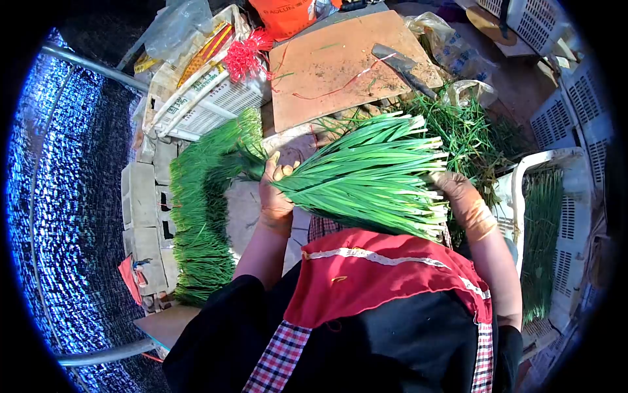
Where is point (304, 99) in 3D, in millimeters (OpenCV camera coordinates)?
(-31, -293, 597)

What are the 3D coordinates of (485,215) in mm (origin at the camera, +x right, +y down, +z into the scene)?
(268, 39, 227)

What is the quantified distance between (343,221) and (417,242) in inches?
5.54

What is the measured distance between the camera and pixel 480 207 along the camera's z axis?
23.7 centimetres

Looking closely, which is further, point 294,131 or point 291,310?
point 294,131

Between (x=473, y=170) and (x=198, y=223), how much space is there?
1294 mm

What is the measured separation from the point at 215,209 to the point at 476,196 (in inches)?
42.17

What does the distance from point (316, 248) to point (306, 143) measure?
0.685 meters

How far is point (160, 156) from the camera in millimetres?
1045

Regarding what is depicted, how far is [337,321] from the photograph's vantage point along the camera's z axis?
13.7 cm

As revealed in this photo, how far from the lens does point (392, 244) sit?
208mm

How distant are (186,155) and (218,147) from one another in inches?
11.37

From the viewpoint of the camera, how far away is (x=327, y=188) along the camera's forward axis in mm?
328

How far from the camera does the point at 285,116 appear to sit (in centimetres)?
62.6

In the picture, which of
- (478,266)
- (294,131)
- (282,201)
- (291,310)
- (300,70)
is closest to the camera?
(291,310)

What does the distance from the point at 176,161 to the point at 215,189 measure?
16.12 inches

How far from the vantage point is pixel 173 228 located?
1084 millimetres

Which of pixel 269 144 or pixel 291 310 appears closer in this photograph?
pixel 291 310

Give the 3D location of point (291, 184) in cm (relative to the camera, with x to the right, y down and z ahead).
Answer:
(-4.1, -1.2, 36.2)

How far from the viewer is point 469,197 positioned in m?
0.250

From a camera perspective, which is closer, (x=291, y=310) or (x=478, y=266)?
(x=291, y=310)

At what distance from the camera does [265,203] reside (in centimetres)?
37.4

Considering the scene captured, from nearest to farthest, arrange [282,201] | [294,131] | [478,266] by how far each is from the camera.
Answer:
[478,266], [282,201], [294,131]
